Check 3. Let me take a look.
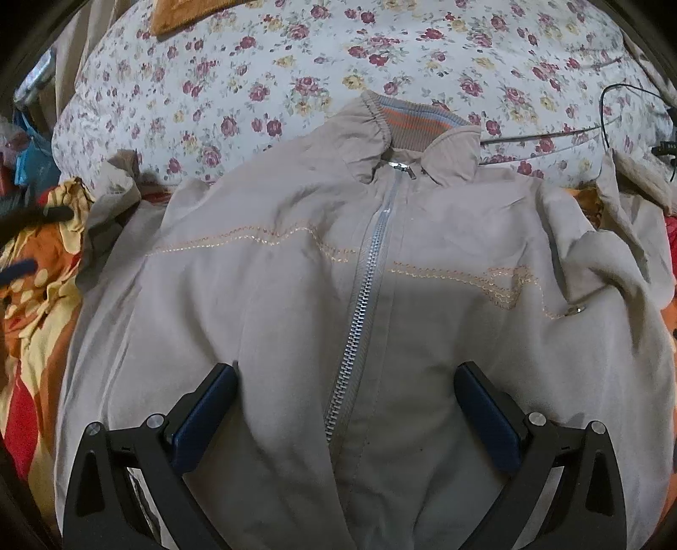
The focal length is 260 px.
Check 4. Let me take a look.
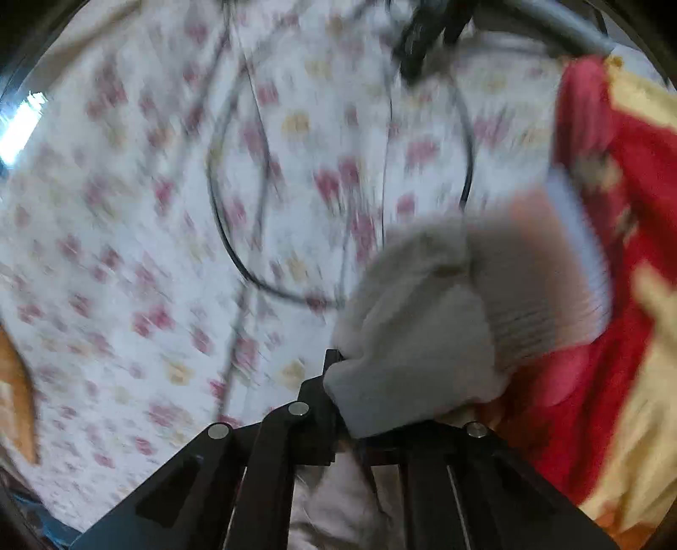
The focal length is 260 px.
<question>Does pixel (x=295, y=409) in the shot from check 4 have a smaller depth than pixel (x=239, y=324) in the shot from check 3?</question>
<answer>Yep.</answer>
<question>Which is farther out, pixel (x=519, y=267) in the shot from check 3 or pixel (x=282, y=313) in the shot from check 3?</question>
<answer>Pixel (x=519, y=267) in the shot from check 3.</answer>
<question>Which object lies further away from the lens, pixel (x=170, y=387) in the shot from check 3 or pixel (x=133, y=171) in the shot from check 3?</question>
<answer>Pixel (x=133, y=171) in the shot from check 3.</answer>
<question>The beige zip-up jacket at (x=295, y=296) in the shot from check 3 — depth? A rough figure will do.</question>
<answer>~4 inches.</answer>
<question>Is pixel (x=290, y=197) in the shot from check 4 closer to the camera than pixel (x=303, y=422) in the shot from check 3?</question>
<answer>Nope.</answer>
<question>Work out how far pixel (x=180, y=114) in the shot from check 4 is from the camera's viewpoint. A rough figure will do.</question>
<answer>~7 inches.</answer>
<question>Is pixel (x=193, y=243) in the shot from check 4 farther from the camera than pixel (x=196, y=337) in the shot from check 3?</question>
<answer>Yep.</answer>
